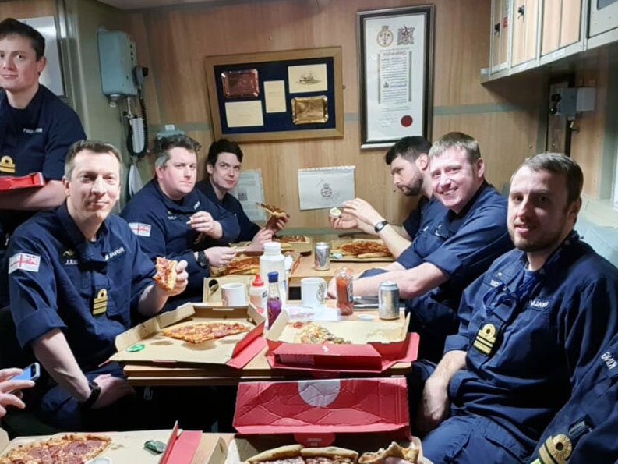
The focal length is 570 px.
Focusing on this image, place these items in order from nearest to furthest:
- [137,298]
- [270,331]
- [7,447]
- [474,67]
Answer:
[7,447] < [270,331] < [137,298] < [474,67]

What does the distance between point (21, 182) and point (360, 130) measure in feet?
8.07

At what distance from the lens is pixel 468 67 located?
4002 millimetres

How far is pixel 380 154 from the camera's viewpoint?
4.18 metres

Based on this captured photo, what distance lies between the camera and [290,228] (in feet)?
14.3

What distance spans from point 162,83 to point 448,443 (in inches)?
128

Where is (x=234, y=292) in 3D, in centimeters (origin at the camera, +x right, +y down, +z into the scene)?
(-32, 26, 244)

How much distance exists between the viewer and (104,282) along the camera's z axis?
2312 millimetres

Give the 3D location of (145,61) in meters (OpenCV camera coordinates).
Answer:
(-1.21, -1.26, 4.10)

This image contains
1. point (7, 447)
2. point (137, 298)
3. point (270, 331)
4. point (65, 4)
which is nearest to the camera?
point (7, 447)

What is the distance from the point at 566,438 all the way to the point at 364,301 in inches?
43.5

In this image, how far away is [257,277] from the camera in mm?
2402

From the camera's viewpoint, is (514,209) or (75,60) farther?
(75,60)

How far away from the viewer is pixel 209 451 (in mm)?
1524

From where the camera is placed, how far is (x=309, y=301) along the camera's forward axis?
2.49 m

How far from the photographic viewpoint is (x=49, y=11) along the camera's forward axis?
3.17 metres

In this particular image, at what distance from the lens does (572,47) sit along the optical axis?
220 centimetres

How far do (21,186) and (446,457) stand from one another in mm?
1990

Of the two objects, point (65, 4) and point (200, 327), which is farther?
point (65, 4)

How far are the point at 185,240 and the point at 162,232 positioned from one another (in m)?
0.17

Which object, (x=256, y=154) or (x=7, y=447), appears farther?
(x=256, y=154)

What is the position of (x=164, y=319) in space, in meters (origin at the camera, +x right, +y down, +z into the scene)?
(-0.58, 0.35, 2.23)

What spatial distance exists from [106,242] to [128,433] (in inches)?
39.3
